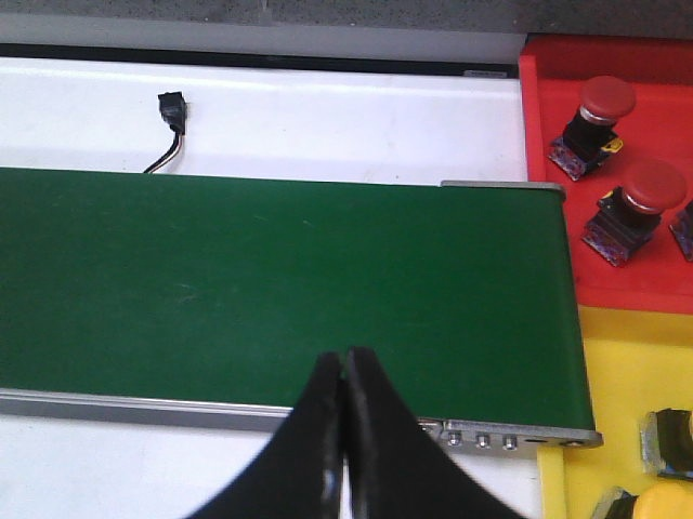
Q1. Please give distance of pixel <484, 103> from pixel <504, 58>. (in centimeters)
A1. around 4.6 cm

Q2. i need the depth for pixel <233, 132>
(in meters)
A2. around 0.462 m

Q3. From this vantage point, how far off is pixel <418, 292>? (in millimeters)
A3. around 310 mm

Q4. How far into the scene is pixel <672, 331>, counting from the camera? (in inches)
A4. around 13.6 in

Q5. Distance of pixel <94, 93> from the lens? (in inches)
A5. around 19.3 in

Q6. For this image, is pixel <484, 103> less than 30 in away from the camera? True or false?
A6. true

